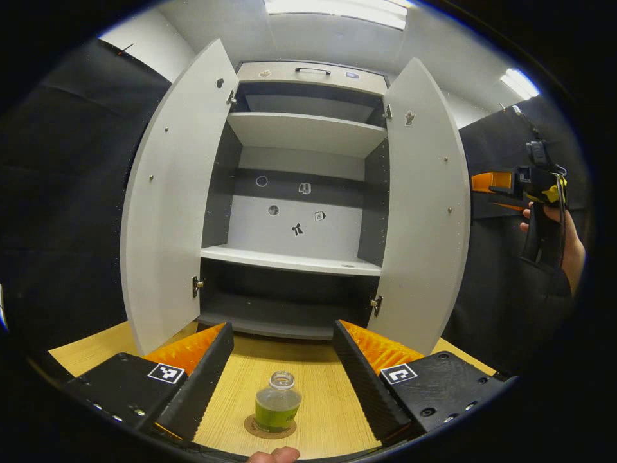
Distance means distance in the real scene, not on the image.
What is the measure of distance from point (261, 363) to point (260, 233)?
483 millimetres

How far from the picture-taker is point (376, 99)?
1.687ft

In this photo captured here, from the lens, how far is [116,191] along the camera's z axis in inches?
22.85

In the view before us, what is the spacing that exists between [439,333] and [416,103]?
488 millimetres

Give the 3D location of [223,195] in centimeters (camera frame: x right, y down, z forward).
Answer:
(-26.1, -13.0, 59.1)

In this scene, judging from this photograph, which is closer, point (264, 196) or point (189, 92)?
point (189, 92)

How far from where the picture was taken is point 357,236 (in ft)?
2.420

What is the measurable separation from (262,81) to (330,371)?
3.202 ft

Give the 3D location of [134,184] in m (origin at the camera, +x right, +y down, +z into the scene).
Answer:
(-0.216, -0.069, 0.182)

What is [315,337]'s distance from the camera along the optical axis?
0.439 m

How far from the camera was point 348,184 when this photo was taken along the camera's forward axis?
2.371ft

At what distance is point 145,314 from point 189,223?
0.222m

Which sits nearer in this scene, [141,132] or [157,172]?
[157,172]

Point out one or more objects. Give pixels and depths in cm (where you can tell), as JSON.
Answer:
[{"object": "wooden table", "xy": [317, 386], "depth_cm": 35.1}, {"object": "round brown coaster", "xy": [252, 426]}, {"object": "cabinet shelves", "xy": [292, 260], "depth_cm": 49.2}]

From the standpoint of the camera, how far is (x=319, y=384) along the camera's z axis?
14.27 inches

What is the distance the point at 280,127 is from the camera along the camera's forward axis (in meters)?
0.550

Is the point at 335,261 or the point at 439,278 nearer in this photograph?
the point at 439,278

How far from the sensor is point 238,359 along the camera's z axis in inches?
16.34
